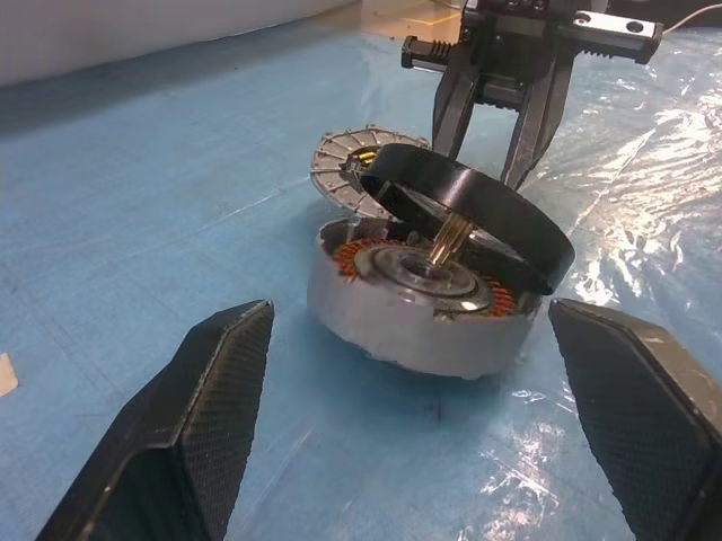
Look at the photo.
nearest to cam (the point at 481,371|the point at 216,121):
the point at 481,371
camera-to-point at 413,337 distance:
15 cm
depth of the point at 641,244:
26 cm
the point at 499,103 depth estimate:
21 cm
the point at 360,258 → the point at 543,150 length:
9 cm
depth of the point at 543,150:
18 cm
